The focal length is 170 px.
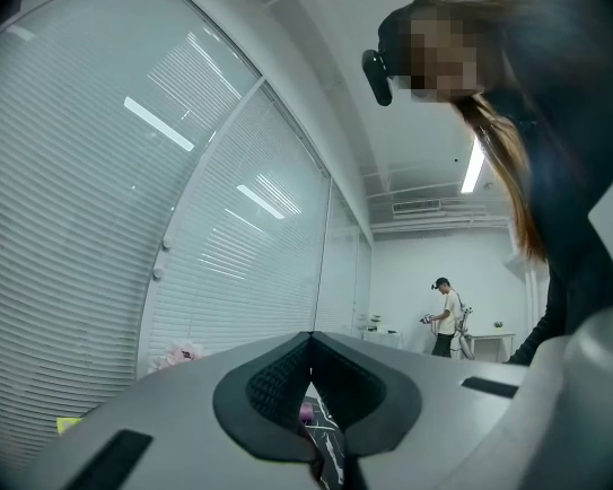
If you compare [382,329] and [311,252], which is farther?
[382,329]

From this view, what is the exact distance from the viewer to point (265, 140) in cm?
91.5

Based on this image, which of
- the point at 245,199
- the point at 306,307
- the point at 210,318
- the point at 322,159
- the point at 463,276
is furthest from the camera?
the point at 463,276

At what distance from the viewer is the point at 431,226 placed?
9.108ft

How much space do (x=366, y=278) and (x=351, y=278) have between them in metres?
0.860

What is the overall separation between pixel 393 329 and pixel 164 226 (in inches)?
136.41

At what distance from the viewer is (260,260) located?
0.847 m

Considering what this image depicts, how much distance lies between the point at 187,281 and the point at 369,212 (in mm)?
3349

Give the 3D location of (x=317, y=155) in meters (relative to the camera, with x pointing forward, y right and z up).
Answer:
(1.434, 0.099, 0.808)

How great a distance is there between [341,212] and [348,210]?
0.295 metres

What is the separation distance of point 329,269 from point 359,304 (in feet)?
4.038

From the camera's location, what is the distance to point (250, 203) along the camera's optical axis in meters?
0.807

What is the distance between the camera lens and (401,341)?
229.9cm

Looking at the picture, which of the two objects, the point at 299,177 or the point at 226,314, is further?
the point at 299,177

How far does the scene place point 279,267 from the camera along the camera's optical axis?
3.162ft

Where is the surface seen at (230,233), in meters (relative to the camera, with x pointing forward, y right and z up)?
(0.708, -0.329, 0.053)

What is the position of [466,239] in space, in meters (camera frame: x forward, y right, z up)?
(2.702, 3.258, 0.133)

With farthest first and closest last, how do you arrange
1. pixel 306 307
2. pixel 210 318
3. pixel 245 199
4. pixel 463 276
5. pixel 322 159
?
pixel 463 276 → pixel 322 159 → pixel 306 307 → pixel 245 199 → pixel 210 318

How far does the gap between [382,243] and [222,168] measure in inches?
136.75

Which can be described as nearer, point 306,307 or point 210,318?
point 210,318

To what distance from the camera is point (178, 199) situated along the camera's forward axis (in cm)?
50.1

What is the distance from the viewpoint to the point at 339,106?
189.8 cm

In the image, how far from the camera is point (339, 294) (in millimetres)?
1686
